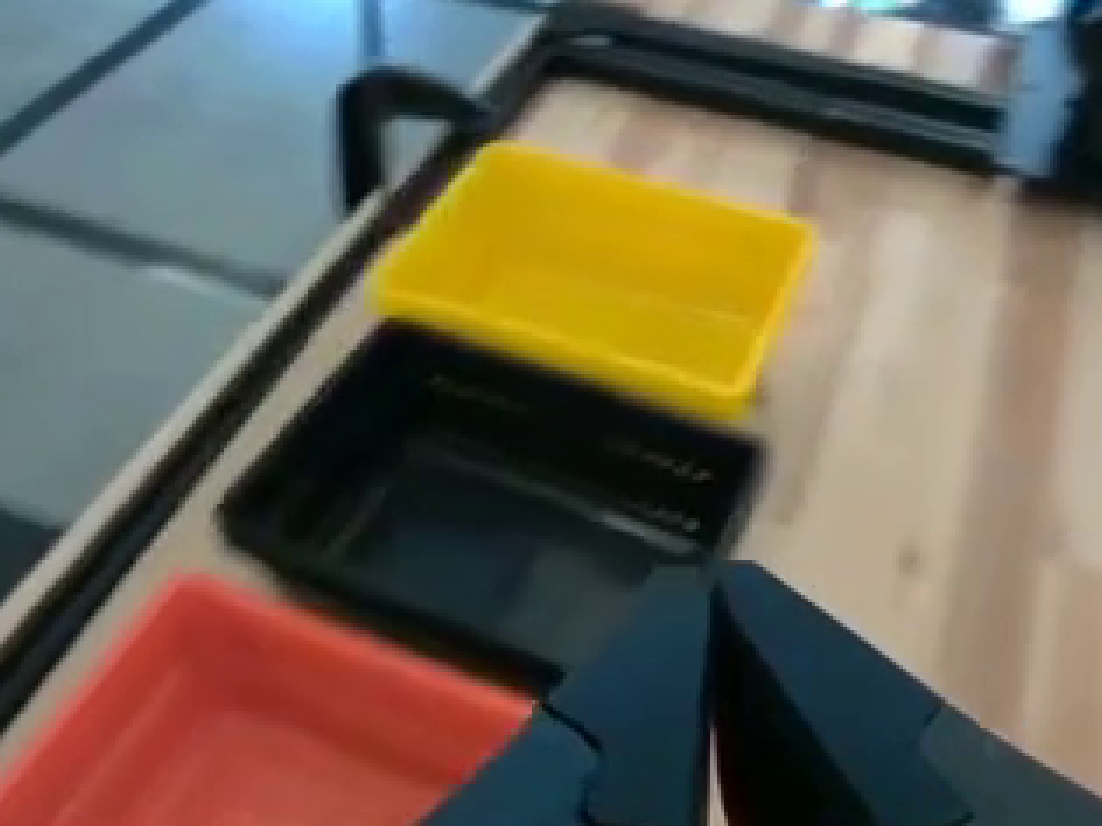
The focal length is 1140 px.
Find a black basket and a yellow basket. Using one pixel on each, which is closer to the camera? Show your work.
Black basket: at (474, 495), depth: about 44.3 cm
Yellow basket: at (582, 267), depth: about 53.4 cm
Comparison: 44.3 < 53.4
Closer: black basket
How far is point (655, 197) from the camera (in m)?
0.50
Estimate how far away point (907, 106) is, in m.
0.76
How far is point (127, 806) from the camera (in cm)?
33.7
